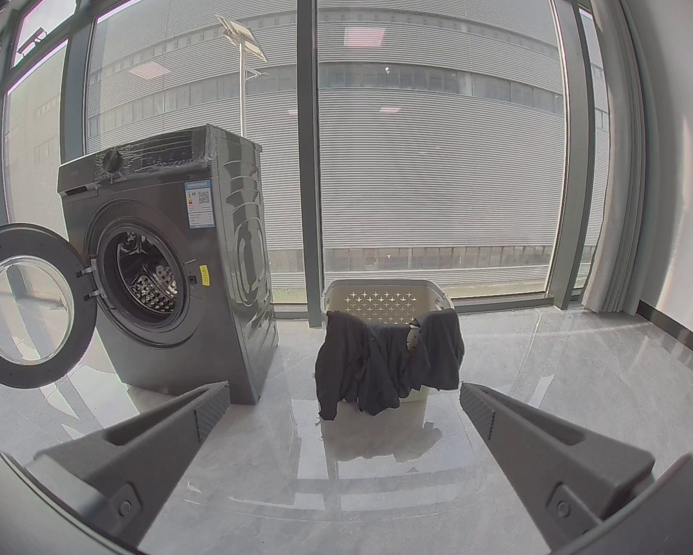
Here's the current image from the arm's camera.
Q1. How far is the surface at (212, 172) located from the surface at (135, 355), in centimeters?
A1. 67.3

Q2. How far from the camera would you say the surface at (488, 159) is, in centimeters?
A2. 107.3

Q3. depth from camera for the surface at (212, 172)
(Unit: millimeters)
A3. 479

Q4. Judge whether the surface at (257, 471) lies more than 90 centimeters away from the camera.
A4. no

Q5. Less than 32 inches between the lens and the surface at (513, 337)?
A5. no

